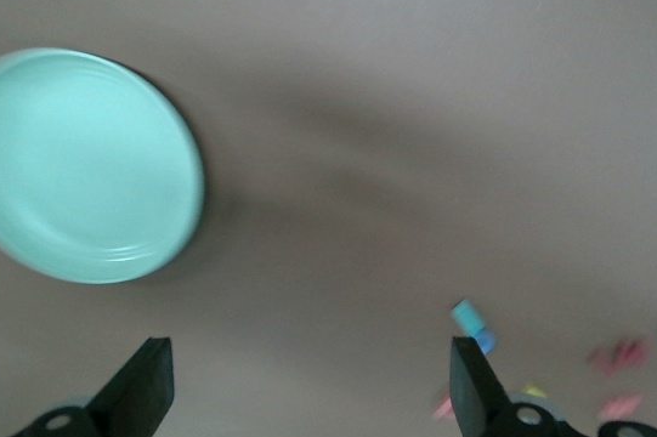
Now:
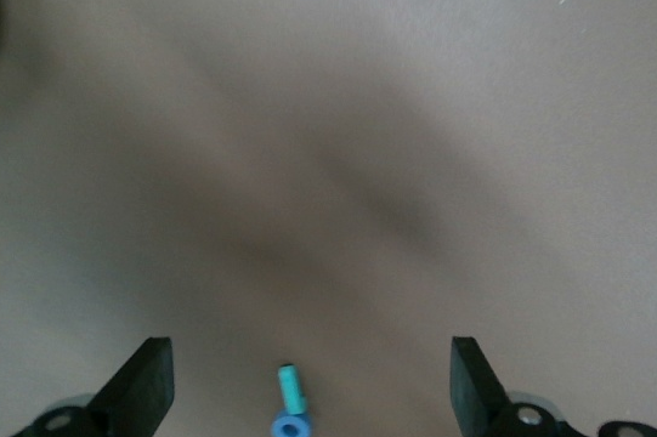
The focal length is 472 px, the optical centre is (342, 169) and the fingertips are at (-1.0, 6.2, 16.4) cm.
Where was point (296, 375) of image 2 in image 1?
[471, 304]
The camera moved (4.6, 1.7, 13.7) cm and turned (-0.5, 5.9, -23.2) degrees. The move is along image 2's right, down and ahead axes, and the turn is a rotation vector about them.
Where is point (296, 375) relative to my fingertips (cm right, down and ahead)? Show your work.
Same point in image 1: (471, 304)
Lens distortion: small
Corrected for the turn = (471, 304) rotated by (0.5, -5.9, 23.2) degrees = (360, 327)
Shift in x = 360 - 296 = 64 px
Pixels from centre = 360 - 342 = 18 px
Depth = (focal length × move right - pixels from centre × move ahead) / shift = (472 × 4.6 - 18 × 13.7) / 64 = (2171.2 - 246.6) / 64 = 1924.6 / 64 = 30.1 cm
Right of the camera = (x - centre x) × depth / focal length = (296 - 342) × 30.1 / 472 = -2.9 cm
Down from the camera = (y - centre y) × depth / focal length = (375 - 169) × 30.1 / 472 = 13.1 cm
From the fingertips = (right, down, depth) - fingertips = (-2.9, 13.1, 30.1) - (-1.0, 6.2, 16.4) = (-1.9, 6.9, 13.7) cm
Would the fingertips close on that exact spot? no
